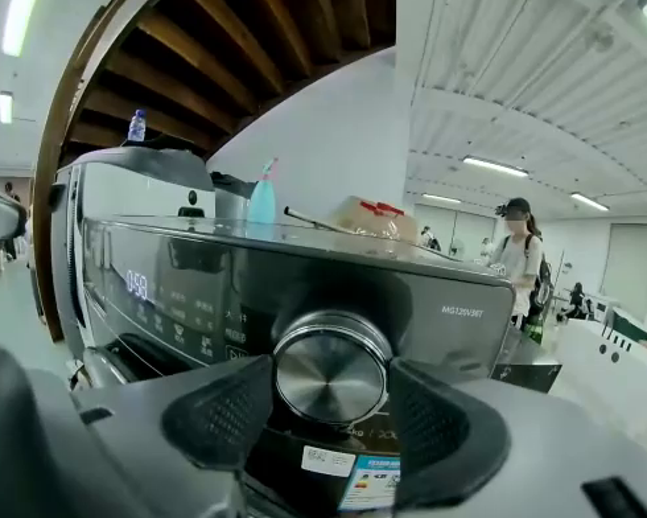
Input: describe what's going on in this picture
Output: a gripper with two dark fingers is reaching around the control on the front of an appliance, in a bright room with people in the background.
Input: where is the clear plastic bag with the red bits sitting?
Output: on top of the washing machine
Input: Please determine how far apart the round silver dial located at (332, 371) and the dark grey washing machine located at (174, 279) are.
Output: ~0.12 meters
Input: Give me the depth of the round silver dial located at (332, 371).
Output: ~0.09 meters
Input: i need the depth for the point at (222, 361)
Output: ~0.12 meters
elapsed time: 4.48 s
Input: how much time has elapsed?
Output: 4.48 seconds have elapsed.
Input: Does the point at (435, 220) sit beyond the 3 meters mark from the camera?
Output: Yes
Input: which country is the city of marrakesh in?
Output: morocco
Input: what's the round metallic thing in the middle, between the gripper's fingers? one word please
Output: knob
